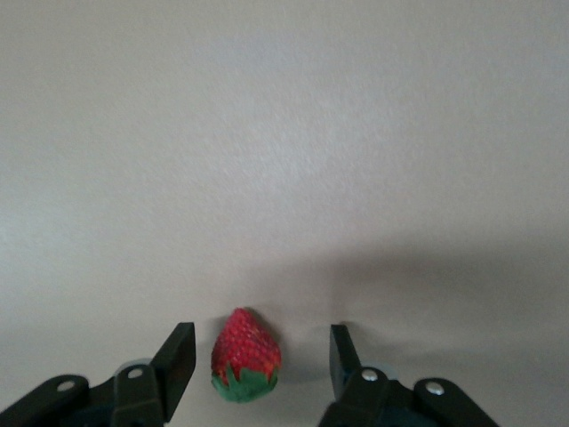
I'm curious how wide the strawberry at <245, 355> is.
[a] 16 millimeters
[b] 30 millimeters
b
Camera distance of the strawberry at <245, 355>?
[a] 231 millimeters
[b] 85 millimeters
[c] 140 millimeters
c
